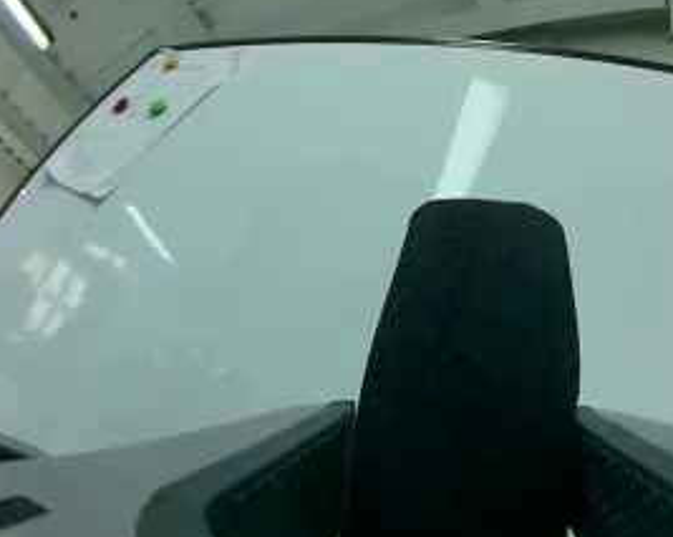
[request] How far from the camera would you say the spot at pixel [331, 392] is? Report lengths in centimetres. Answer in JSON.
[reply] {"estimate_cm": 25.6}
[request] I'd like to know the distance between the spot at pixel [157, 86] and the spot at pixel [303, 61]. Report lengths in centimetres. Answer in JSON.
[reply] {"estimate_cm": 25.8}
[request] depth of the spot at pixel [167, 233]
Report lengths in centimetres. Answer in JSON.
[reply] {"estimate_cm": 38.4}
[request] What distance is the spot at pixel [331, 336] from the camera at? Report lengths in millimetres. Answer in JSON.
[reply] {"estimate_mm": 276}
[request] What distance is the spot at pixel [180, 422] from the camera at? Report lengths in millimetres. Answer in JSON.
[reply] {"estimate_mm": 278}
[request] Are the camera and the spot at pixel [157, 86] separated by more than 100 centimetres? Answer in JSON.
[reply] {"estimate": false}
